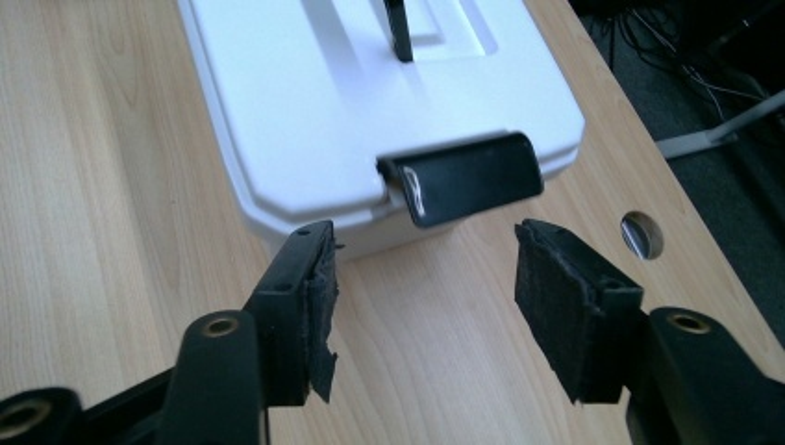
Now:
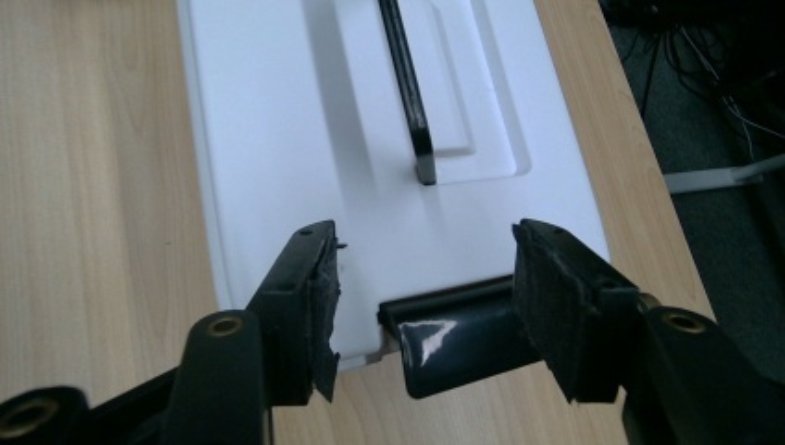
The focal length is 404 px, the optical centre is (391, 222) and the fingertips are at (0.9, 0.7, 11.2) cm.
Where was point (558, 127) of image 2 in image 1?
[520, 15]
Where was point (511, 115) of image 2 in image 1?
[476, 8]
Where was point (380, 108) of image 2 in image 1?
[355, 5]
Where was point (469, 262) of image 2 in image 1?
[455, 122]
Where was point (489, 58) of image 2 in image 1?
out of view
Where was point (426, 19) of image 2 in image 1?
out of view
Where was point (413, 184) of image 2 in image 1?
[393, 62]
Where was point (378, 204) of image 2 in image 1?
[364, 80]
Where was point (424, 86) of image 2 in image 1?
out of view
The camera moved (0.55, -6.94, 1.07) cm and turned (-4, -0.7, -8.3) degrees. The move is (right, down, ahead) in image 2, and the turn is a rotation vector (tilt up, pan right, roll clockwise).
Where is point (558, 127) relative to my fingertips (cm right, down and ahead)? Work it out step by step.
In image 1: (520, 15)
Lens distortion: small
Corrected for the turn = (520, 15) rotated by (4, 0.7, 8.3) degrees = (562, 0)
Shift in y = 0 - 127 = -127 px
Pixels from centre = 0 - 222 = -222 px
Depth = (focal length × move down - pixels from centre × move ahead) / shift = (404 × (-6.94) - (-222) × 1.07) / (-127) = (-2803.76 - (-237.54)) / (-127) = -2566.22 / (-127) = 20.2 cm
Right of the camera = (x - centre x) × depth / focal length = (558 - 391) × 20.2 / 404 = 8.3 cm
Down from the camera = (y - centre y) × depth / focal length = (127 - 222) × 20.2 / 404 = -4.8 cm
From the fingertips = (right, down, depth) - fingertips = (8.3, -4.8, 20.2) - (0.9, 0.7, 11.2) = (7.4, -5.5, 9.0) cm
Between the fingers? no
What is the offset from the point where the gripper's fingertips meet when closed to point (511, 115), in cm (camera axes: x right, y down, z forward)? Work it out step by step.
In image 1: (476, 8)
Lens distortion: small
Corrected for the turn = (476, 8) rotated by (4, 0.7, 8.3) degrees = (518, -14)
Shift in y = -14 - 115 = -129 px
Pixels from centre = -14 - 222 = -236 px
Depth = (focal length × move down - pixels from centre × move ahead) / shift = (404 × (-6.94) - (-236) × 1.07) / (-129) = (-2803.76 - (-252.52)) / (-129) = -2551.24 / (-129) = 19.8 cm
Right of the camera = (x - centre x) × depth / focal length = (511 - 391) × 19.8 / 404 = 5.9 cm
Down from the camera = (y - centre y) × depth / focal length = (115 - 222) × 19.8 / 404 = -5.2 cm
From the fingertips = (right, down, depth) - fingertips = (5.9, -5.2, 19.8) - (0.9, 0.7, 11.2) = (5.0, -5.9, 8.6) cm
Between the fingers? no
